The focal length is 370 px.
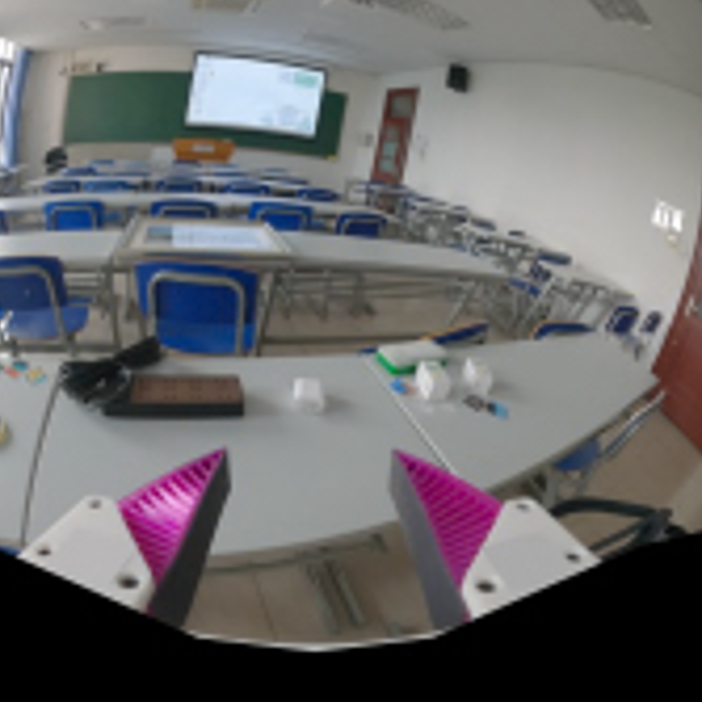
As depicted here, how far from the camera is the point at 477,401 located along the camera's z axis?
720 millimetres

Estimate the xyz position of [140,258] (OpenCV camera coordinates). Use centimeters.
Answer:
(-66.4, -28.5, 100.6)

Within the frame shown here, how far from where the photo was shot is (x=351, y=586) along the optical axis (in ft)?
3.28

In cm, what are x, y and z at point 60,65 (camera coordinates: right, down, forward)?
(-495.7, -489.8, 318.7)

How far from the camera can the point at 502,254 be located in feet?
12.06

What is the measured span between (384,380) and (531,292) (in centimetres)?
271.2

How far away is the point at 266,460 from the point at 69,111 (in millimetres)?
7164

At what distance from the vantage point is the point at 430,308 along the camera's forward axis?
3341 mm

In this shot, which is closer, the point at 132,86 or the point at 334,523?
the point at 334,523

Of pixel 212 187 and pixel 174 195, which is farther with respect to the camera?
pixel 212 187

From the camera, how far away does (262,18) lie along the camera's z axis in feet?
10.85

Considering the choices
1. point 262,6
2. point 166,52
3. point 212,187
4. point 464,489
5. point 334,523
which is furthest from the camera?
point 166,52

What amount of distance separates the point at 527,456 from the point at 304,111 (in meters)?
7.22

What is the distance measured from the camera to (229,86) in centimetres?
504.5

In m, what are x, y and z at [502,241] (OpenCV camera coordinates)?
(1.582, -1.084, 3.451)

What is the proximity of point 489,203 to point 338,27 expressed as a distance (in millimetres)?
3223

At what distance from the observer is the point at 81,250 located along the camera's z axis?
0.96 m

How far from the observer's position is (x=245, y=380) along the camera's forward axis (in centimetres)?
63.1

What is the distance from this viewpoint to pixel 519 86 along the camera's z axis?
3383 millimetres

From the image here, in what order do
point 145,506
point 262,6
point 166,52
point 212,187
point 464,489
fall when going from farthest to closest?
point 166,52 → point 262,6 → point 212,187 → point 464,489 → point 145,506

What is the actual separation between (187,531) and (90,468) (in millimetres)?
416

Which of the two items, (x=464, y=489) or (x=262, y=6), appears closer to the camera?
(x=464, y=489)

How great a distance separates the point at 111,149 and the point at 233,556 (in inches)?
274.80
